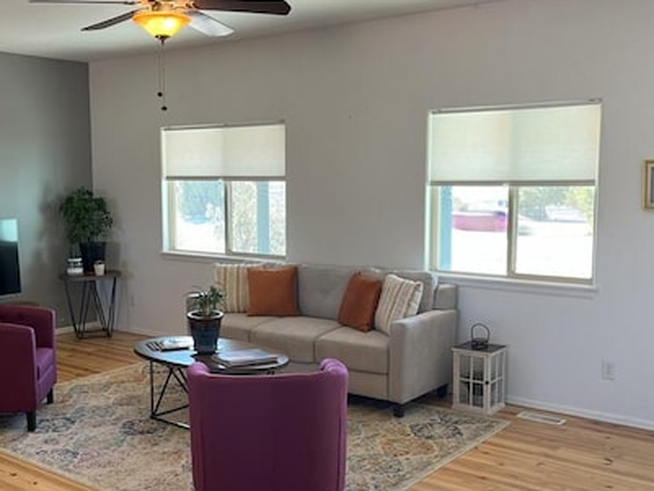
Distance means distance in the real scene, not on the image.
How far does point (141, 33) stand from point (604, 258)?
3.94m

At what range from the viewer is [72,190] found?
26.0ft

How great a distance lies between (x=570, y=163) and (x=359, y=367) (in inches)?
76.9

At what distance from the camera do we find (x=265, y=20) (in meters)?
5.94

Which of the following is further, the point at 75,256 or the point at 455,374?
the point at 75,256

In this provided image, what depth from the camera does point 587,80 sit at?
17.1 ft

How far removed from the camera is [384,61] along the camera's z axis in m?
6.03

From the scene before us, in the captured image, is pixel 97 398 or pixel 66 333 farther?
pixel 66 333

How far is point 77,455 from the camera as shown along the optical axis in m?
4.40

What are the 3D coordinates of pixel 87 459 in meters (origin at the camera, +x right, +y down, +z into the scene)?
(-1.39, 1.24, 4.35)

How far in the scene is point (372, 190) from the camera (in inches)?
243

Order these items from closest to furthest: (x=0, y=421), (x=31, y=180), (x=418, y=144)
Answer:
(x=0, y=421) → (x=418, y=144) → (x=31, y=180)

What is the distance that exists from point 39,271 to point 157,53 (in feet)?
8.06

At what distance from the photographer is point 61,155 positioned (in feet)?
25.6

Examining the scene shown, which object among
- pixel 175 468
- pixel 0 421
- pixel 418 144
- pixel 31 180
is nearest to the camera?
pixel 175 468

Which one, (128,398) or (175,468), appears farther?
(128,398)

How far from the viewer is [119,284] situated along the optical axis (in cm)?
801

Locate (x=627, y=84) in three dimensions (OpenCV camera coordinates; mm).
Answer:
(1862, -1002, 5092)

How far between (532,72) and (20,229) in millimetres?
4908

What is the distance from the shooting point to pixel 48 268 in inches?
303

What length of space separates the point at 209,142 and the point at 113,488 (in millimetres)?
3977

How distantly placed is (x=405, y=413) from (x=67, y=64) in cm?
500

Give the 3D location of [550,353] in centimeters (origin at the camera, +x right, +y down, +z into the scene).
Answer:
(153, 75, 548)
